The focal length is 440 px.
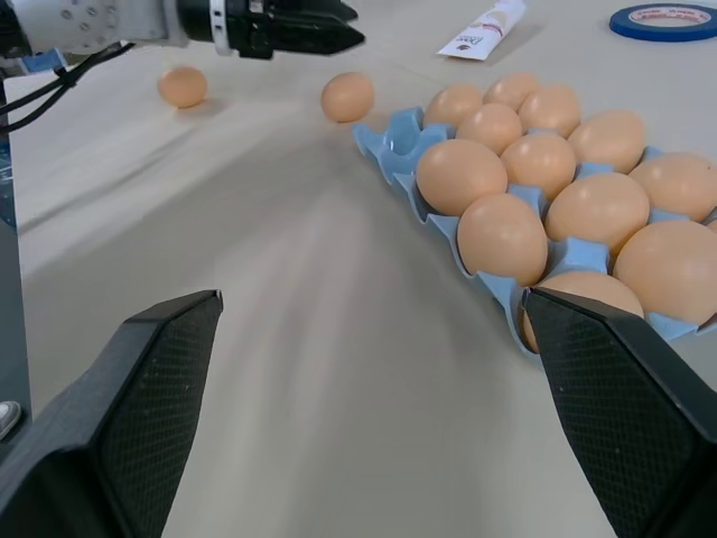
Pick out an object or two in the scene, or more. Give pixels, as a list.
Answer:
- carton (387,140)

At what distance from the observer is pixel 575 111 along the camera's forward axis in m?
0.290

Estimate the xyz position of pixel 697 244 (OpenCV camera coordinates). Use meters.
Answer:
(0.146, -0.009, 0.185)

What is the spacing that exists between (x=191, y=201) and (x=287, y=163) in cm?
8.1

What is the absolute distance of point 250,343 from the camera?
0.725ft

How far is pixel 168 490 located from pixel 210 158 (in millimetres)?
342

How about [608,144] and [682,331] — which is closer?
[682,331]

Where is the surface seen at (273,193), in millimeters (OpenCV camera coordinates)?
(-58, -54, 323)

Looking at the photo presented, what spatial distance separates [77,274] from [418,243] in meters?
0.215

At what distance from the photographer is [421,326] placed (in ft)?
0.711

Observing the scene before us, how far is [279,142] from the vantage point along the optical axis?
0.383 m

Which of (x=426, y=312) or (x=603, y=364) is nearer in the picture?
(x=603, y=364)

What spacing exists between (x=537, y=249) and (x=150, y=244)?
23.8cm

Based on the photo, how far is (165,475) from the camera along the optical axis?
0.232 ft

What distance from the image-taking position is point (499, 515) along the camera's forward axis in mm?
149

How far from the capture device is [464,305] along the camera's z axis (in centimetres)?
22.5

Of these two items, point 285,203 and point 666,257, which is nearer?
point 666,257

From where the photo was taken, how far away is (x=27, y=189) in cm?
37.0
